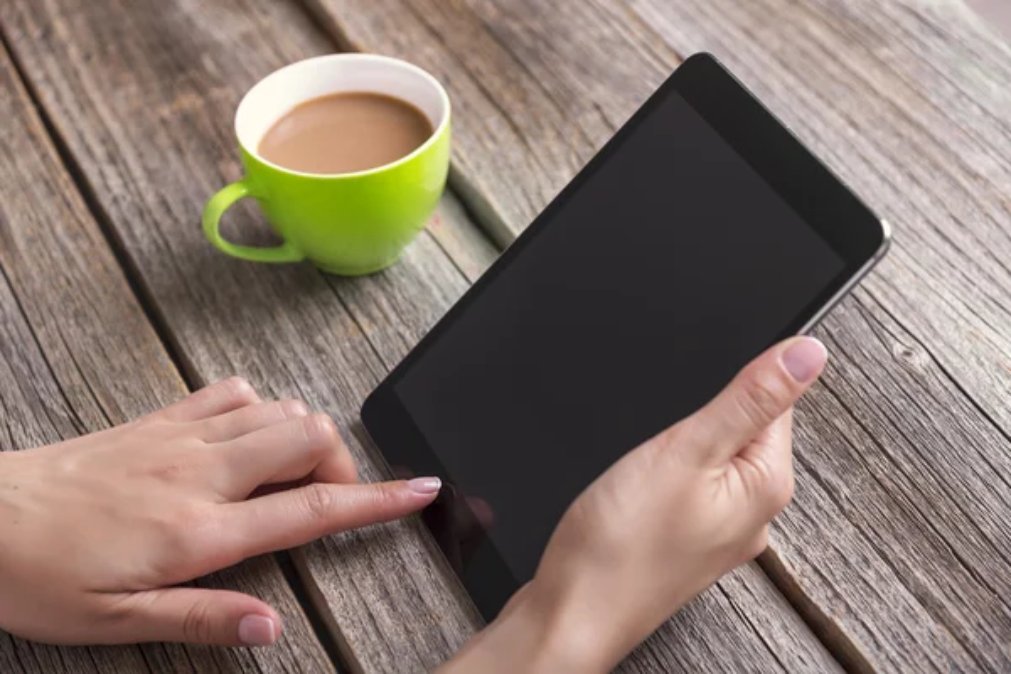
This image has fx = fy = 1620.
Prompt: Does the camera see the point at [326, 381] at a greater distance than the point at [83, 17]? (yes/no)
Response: no

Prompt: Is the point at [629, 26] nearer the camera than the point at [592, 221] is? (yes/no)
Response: no

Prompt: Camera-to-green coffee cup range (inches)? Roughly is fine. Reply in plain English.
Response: I'd say 25 inches.

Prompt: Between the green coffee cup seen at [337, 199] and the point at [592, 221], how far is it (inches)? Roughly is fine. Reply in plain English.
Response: It comes to 4 inches.

